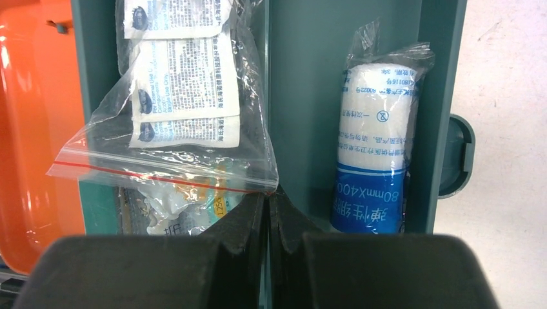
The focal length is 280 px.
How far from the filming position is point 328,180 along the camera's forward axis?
0.545 ft

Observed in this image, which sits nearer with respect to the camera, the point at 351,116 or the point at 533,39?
the point at 351,116

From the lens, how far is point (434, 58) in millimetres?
126

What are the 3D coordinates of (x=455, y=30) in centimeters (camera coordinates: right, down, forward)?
(7.8, -5.2, 11.7)

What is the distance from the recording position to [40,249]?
9.63 inches

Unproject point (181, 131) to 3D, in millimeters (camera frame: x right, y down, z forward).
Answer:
(-38, -10, 119)

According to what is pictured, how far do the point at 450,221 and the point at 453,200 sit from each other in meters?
0.021

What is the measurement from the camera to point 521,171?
251 millimetres

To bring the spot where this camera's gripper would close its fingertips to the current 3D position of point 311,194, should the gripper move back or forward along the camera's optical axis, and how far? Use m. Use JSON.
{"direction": "forward", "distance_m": 0.020}

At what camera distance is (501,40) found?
237 millimetres

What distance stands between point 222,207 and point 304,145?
0.061 m

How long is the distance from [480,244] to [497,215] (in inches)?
1.29

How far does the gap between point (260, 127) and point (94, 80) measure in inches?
2.84

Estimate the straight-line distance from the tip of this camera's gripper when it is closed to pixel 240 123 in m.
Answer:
0.045

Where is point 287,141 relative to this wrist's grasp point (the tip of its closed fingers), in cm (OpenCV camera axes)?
(1.2, -2.5, 1.5)

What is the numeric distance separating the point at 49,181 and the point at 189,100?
0.194 meters

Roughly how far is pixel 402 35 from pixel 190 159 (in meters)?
0.132

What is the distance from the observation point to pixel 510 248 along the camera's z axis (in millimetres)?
264

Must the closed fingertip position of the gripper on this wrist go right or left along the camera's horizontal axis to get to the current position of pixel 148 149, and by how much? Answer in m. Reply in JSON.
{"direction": "left", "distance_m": 0.048}

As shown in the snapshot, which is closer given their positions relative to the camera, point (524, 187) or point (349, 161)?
point (349, 161)

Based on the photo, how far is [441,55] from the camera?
12.3 centimetres

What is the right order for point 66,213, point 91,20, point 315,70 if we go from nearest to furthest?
1. point 91,20
2. point 315,70
3. point 66,213

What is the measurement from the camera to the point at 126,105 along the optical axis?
0.392ft

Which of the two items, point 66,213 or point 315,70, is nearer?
point 315,70

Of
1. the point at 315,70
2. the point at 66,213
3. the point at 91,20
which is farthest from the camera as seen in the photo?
the point at 66,213

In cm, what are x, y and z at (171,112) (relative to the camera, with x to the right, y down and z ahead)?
(-4.2, -1.8, 11.9)

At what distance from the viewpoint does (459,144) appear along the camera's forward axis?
0.500 ft
